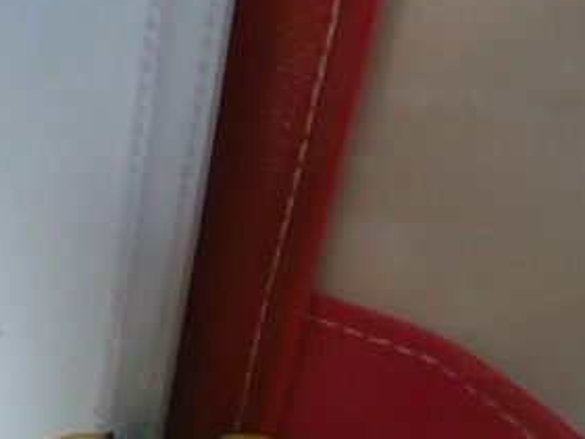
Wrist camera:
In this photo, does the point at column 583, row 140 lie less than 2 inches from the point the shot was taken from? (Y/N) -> N.
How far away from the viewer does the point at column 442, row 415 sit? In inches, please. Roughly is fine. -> 3 inches.
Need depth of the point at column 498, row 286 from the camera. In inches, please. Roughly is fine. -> 3 inches.
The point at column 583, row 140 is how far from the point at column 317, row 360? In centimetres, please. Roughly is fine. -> 3 centimetres.
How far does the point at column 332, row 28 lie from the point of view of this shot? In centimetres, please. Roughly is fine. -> 8 centimetres.
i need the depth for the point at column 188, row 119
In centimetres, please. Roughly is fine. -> 8 centimetres.
